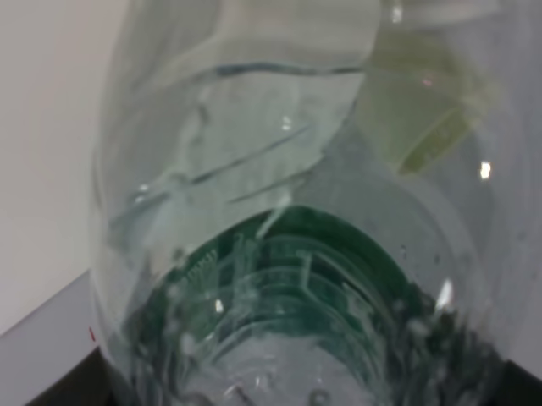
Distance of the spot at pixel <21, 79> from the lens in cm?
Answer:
20.7 cm.
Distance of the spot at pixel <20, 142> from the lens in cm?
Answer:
23.8 cm.
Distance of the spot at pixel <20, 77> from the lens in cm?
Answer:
20.5 cm.
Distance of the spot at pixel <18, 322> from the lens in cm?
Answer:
40.3 cm.
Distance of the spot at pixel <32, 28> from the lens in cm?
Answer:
19.1 cm.
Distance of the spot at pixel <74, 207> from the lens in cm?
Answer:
31.8 cm.
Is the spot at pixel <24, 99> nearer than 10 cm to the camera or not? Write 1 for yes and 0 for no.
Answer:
0
